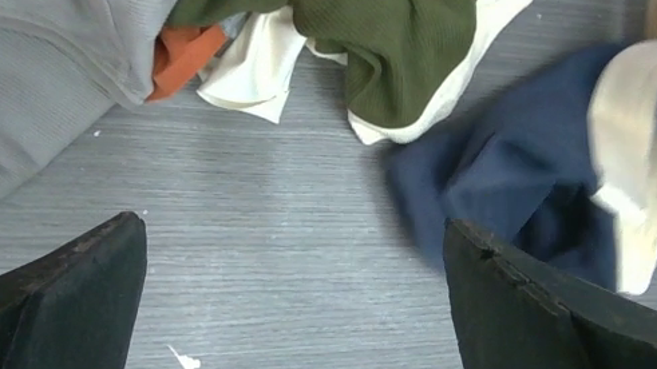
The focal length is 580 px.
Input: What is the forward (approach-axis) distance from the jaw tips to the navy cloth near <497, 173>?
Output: Roughly 10.3 cm.
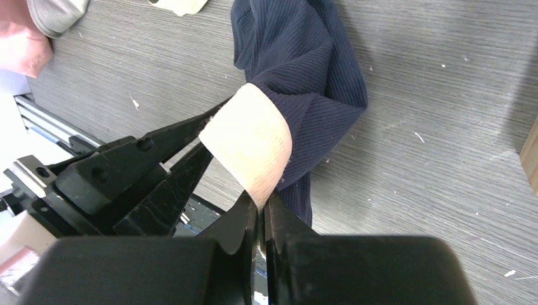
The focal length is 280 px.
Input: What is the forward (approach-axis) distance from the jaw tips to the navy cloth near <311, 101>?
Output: Roughly 3.7 cm.
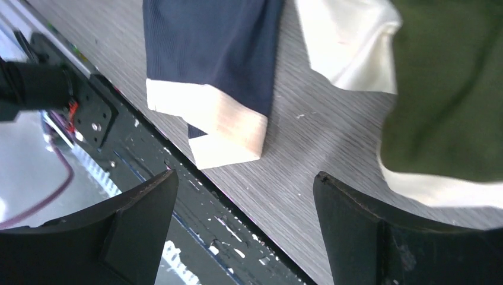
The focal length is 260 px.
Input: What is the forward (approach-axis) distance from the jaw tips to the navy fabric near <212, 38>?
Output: Roughly 14.7 cm.
